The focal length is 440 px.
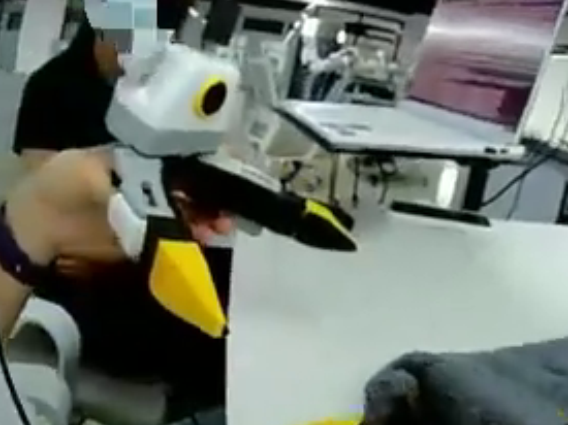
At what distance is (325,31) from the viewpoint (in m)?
5.89

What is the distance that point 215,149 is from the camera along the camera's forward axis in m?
0.31

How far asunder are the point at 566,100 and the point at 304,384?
5.12 m

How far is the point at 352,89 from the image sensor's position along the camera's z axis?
181.43 inches

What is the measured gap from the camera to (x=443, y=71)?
2.222 ft

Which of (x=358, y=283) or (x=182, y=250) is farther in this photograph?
(x=358, y=283)

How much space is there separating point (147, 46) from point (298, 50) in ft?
20.24

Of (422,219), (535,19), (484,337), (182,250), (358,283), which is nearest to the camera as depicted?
(182,250)

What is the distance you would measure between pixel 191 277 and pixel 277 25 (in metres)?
6.43

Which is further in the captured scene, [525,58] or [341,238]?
[525,58]

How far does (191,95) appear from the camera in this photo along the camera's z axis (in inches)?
10.23

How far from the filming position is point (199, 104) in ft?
0.87

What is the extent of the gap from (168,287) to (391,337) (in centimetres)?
18.7

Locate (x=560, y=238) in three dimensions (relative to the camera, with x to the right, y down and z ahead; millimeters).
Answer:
(438, 42, 598)

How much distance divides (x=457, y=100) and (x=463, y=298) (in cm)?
36.5

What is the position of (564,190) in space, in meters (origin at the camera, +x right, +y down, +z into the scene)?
(1.453, -0.125, 1.947)

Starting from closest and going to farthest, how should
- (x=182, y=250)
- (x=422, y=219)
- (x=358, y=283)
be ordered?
(x=182, y=250)
(x=358, y=283)
(x=422, y=219)

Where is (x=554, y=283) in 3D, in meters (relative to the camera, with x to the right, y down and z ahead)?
(0.302, 0.083, 0.422)

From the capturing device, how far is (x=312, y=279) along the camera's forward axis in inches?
15.86

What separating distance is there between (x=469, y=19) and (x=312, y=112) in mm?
310

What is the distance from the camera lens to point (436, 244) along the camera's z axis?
20.27 inches

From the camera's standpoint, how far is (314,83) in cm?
482.3

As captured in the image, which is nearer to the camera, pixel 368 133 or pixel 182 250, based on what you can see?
pixel 182 250
